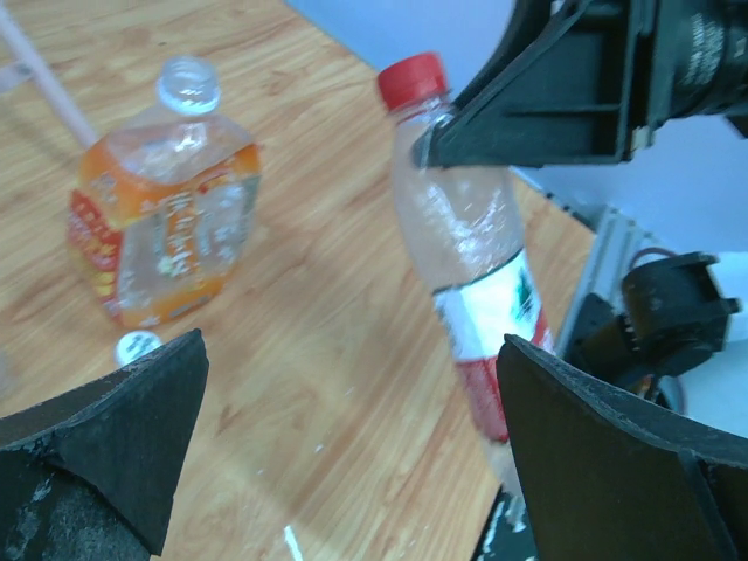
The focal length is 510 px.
Question: Which way does the white cap at [131, 341] have to go in the picture to reach the bottle at [170, 172]? Up or down?
A: down B: up
Answer: B: up

Question: If the gripper fingers can only open to 7 cm, is the bottle at [170, 172] too wide to fit between them?
A: No B: Yes
Answer: B: Yes

Question: With the gripper camera fixed, should the bottle at [170, 172] be shifted right or left to centre it horizontally?
A: left B: right
Answer: B: right

